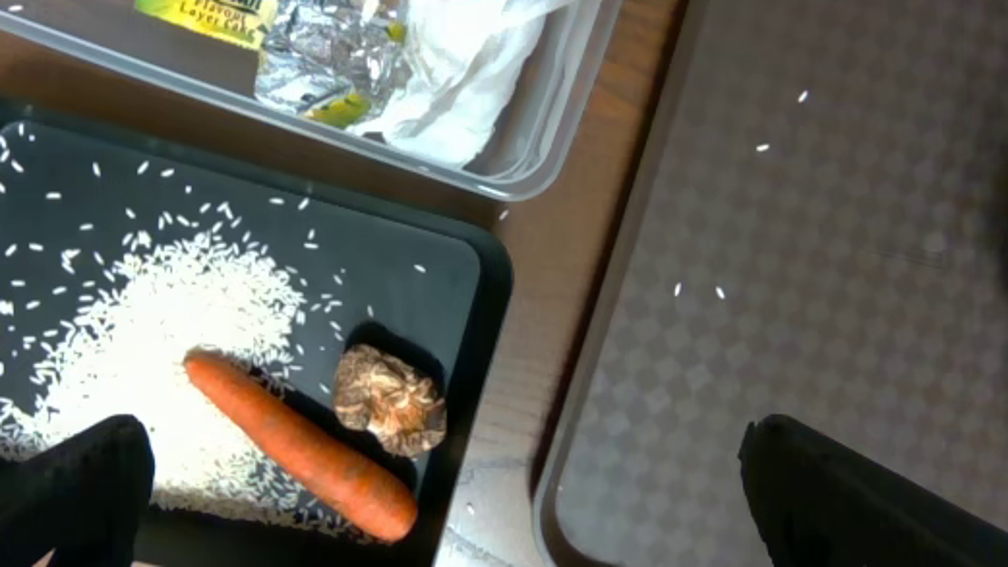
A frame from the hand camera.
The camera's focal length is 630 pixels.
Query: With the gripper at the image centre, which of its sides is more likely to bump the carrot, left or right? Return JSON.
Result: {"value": "left"}
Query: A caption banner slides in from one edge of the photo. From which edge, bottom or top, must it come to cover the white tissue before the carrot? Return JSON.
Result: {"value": "top"}
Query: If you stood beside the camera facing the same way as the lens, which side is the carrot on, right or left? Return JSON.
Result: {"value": "left"}
